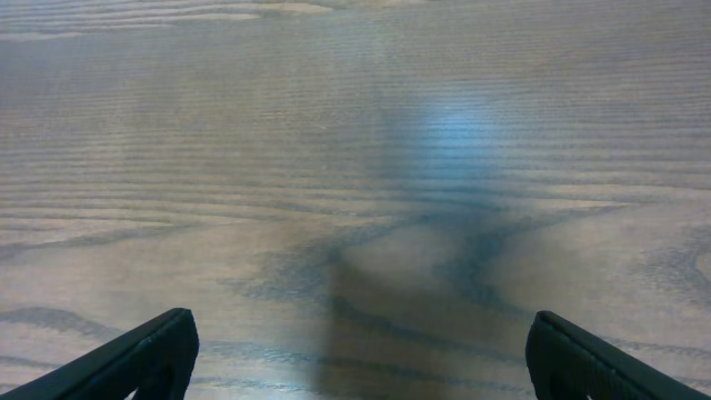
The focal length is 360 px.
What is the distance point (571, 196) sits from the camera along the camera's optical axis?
0.668ft

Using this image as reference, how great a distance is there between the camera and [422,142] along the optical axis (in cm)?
22.8

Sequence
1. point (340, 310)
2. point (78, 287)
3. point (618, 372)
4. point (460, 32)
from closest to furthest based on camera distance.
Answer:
1. point (618, 372)
2. point (340, 310)
3. point (78, 287)
4. point (460, 32)

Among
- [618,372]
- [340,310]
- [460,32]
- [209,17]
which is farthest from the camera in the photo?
[209,17]

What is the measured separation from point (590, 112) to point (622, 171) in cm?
4.3

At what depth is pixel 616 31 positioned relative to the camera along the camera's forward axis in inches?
9.77

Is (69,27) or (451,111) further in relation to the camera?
(69,27)

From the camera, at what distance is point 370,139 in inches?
9.16

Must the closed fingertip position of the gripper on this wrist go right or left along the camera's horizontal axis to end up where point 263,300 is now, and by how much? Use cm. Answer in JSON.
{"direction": "left", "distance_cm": 5.1}

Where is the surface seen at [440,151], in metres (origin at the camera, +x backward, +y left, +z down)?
(-0.224, -0.051, -0.031)

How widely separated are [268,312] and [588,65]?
10.11 inches

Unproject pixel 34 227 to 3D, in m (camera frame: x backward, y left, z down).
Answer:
(-0.233, 0.211, 0.017)

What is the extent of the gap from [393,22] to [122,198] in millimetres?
229

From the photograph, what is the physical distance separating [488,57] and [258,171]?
176 mm

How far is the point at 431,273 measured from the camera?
19.4 cm

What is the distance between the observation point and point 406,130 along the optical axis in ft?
0.763

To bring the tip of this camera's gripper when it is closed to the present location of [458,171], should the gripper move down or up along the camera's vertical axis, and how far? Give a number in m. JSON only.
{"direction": "up", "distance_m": 0.051}

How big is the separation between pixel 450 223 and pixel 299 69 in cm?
15.6

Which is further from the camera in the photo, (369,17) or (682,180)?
(369,17)

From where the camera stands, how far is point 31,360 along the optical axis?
0.199m

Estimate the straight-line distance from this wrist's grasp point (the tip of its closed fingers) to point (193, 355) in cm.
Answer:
4.4

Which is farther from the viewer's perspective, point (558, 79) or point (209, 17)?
point (209, 17)

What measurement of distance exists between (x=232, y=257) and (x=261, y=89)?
0.123 metres

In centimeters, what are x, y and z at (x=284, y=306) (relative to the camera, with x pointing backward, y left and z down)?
(-19.6, 4.0, 5.7)

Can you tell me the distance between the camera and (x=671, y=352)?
0.169m

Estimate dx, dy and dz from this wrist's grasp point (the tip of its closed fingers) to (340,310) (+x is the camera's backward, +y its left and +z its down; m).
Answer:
(-0.097, 0.008, 0.024)

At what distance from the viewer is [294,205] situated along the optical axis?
0.720 feet
